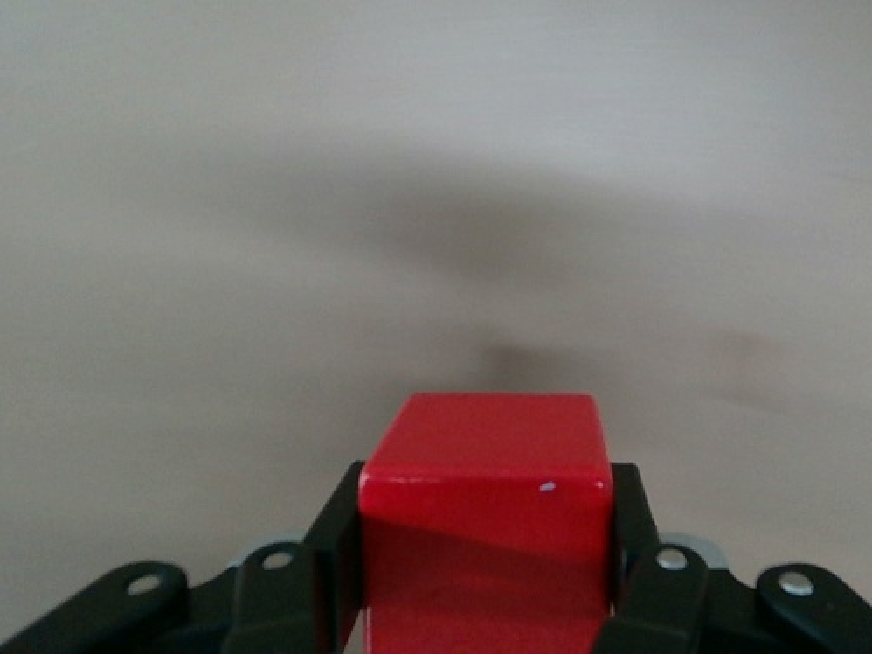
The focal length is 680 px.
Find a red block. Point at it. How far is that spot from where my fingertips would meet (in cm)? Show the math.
Where the fingertips would meet: pixel (492, 498), depth ≈ 16.4 cm
Red block: pixel (484, 488), depth ≈ 13.1 cm
Ahead = object depth − fingertip depth = 13.1 − 16.4 = -3.3 cm
Right of the fingertips ≈ 0.1 cm
Down from the fingertips ≈ -1.4 cm
Straight-line distance = √(ahead² + right² + down²) = √((-3.3)² + 0.1² + (-1.4)²) = 3.6 cm
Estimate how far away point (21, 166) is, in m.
0.260
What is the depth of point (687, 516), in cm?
28.4
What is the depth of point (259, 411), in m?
0.276
